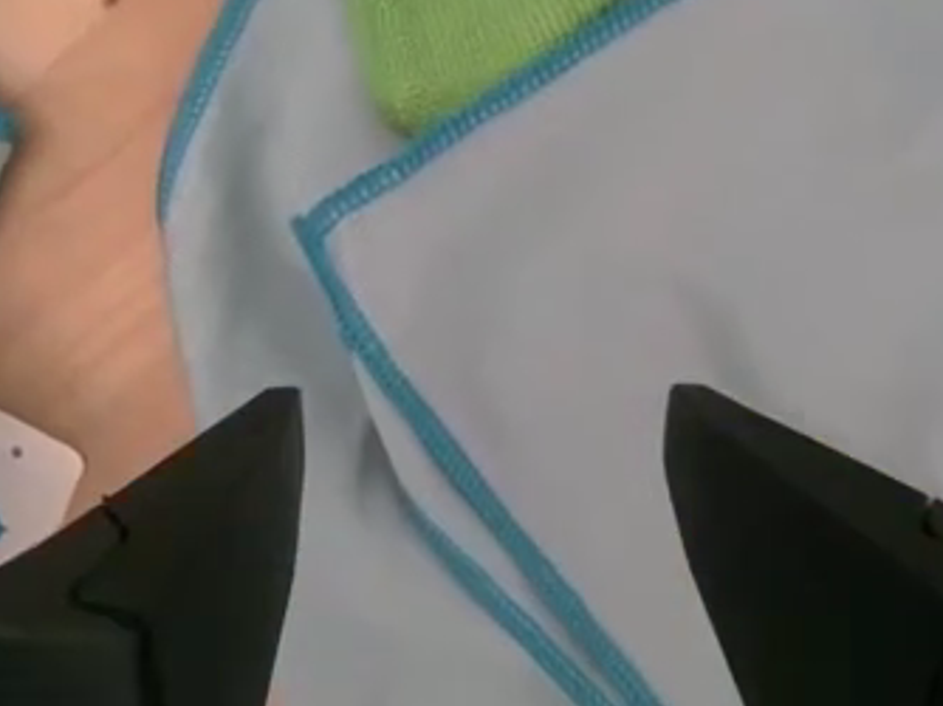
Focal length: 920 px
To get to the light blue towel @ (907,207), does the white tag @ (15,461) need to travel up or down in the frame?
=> Up.
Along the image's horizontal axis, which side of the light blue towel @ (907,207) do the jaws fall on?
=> Left.
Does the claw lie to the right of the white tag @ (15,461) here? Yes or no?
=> Yes.
